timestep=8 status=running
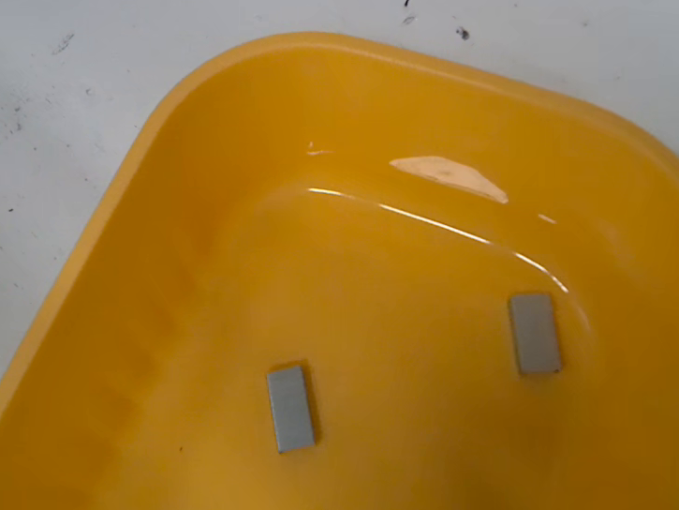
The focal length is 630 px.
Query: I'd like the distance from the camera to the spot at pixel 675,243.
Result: Around 17.8 centimeters
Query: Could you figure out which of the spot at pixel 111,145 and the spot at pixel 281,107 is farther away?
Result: The spot at pixel 111,145
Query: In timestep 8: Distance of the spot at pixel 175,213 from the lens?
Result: Around 20.5 centimeters
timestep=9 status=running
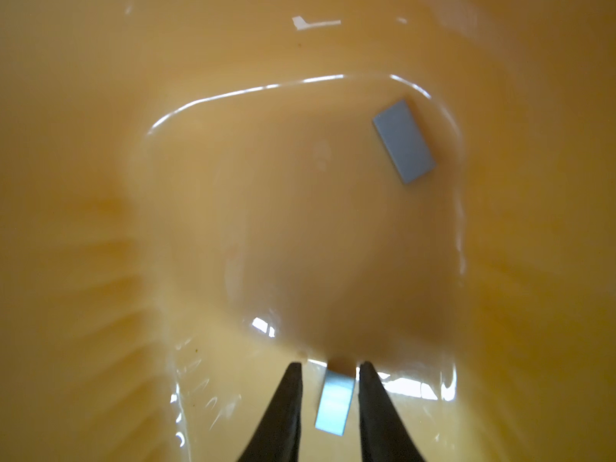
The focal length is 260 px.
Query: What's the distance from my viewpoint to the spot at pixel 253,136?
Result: Around 10.7 centimeters
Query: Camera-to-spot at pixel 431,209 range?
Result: Around 9.5 centimeters
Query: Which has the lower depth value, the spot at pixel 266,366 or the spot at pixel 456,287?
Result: The spot at pixel 456,287
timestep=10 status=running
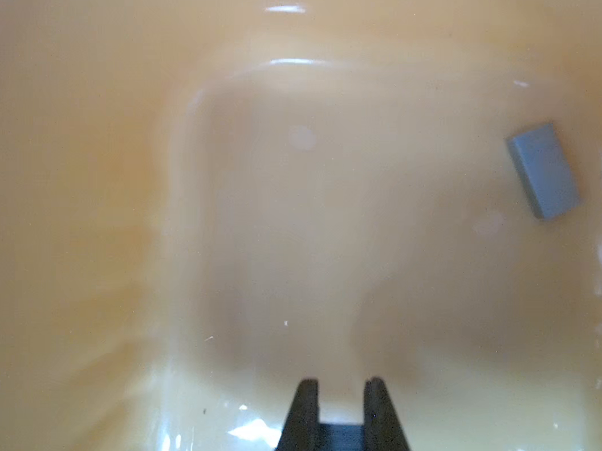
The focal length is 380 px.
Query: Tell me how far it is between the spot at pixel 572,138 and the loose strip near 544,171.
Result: Around 1.3 centimeters
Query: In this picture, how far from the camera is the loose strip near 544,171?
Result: Around 10.9 centimeters
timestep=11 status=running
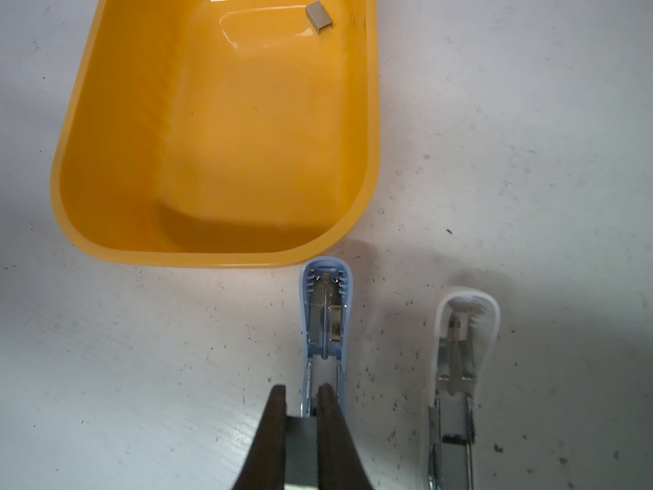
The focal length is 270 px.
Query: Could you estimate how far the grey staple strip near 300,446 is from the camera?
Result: Around 8.1 centimeters
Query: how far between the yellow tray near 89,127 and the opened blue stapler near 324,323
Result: Around 16.5 centimeters
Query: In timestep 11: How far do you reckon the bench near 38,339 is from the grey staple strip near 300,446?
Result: Around 21.0 centimeters
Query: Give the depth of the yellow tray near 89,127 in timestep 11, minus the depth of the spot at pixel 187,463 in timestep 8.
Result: -6.6 centimeters
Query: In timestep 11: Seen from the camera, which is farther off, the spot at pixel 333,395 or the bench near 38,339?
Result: The bench near 38,339
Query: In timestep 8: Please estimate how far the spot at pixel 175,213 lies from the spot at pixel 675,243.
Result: Around 14.7 centimeters
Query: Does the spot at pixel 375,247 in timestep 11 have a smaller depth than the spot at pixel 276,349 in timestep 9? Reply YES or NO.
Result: NO
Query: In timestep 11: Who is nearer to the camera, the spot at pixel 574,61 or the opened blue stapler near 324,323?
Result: The opened blue stapler near 324,323
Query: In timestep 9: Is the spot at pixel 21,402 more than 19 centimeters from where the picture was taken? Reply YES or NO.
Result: NO
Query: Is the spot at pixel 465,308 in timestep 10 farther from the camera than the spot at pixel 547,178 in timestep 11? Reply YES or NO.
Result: NO
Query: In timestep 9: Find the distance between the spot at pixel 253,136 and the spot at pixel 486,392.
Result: Around 13.0 centimeters
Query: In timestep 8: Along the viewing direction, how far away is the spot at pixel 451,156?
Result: Around 21.2 centimeters
